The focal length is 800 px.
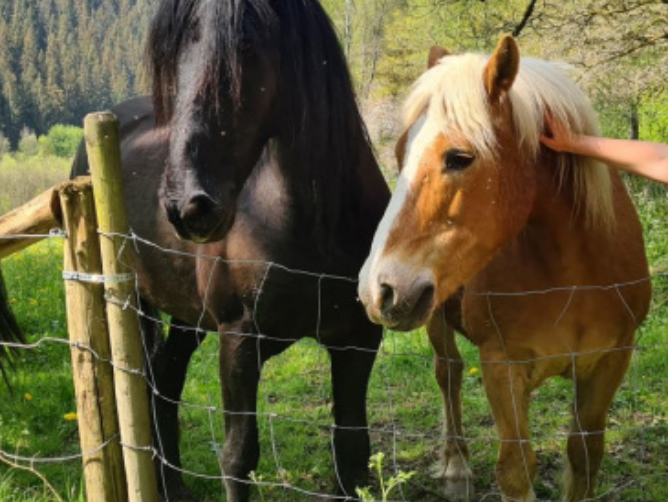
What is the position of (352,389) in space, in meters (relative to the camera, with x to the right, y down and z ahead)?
(0.08, 0.61, 3.44)

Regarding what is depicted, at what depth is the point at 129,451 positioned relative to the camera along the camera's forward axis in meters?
2.30

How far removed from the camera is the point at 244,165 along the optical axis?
3.00 metres

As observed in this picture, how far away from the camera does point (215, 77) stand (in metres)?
2.91

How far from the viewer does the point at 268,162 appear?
3325 millimetres

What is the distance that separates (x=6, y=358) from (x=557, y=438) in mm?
4003

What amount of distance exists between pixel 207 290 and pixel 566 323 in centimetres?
149

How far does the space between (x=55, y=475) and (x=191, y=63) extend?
2.77m

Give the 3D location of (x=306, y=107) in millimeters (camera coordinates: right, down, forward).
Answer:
(-106, -557, 3235)

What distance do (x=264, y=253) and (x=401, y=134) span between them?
0.74 meters

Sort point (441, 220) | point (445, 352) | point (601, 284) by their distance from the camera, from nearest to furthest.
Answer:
point (441, 220) → point (601, 284) → point (445, 352)

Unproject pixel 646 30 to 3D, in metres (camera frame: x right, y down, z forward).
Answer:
(4.86, -3.37, 12.72)

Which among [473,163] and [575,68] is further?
[575,68]

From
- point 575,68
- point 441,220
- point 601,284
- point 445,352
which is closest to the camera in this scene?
point 441,220

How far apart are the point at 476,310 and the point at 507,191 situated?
2.08ft

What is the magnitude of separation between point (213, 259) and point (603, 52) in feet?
36.3

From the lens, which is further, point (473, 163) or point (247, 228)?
point (247, 228)

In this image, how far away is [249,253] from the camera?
10.7ft

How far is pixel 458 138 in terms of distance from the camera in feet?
8.71

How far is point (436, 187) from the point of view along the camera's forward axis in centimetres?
263

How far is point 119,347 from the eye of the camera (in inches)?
90.4

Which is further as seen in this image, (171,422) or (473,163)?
(171,422)

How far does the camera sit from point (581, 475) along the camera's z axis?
3311 mm
